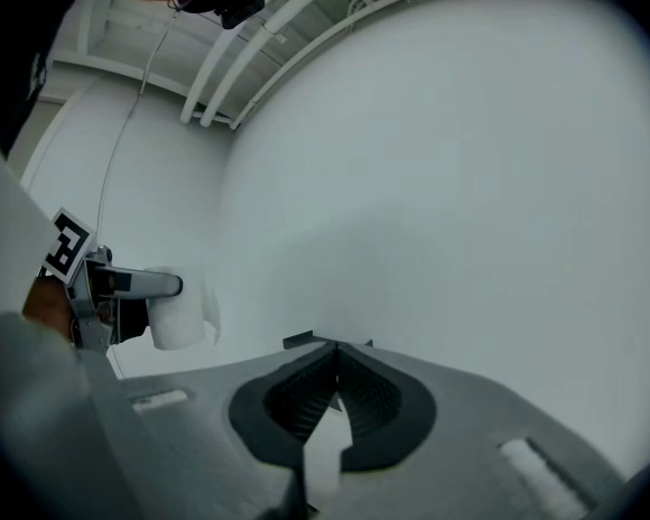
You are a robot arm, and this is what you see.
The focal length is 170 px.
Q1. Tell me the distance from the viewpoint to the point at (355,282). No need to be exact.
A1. Somewhere near 37cm.

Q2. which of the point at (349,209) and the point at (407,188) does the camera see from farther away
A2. I'd go with the point at (349,209).

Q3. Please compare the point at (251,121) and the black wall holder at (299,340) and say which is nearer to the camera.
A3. I'd say the black wall holder at (299,340).

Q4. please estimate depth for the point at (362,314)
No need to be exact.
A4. I'd estimate 35cm.

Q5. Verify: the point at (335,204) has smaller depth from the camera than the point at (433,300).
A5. No.

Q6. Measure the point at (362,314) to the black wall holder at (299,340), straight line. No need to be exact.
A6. Approximately 16cm.

